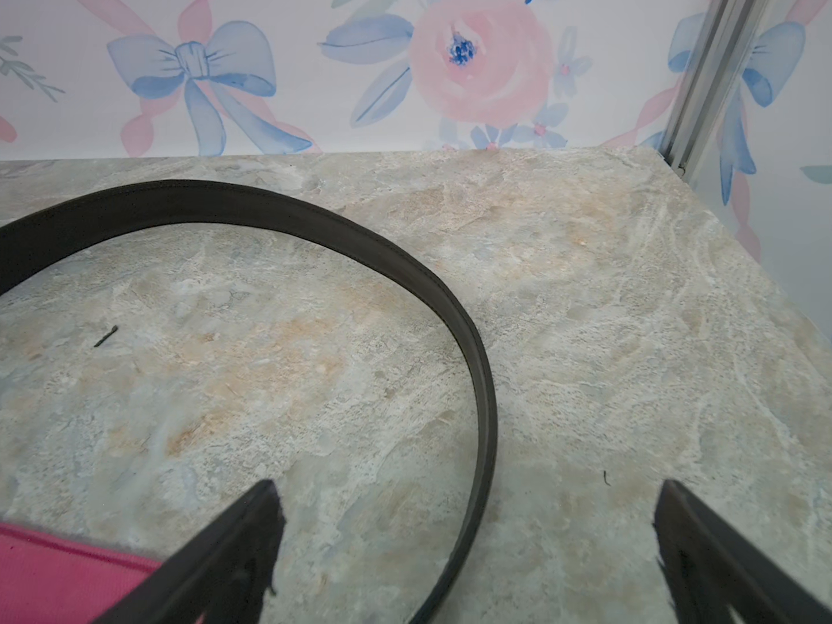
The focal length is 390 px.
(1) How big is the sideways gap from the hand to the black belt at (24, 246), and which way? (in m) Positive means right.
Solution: -0.311
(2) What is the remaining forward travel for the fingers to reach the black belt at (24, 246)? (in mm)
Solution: 181
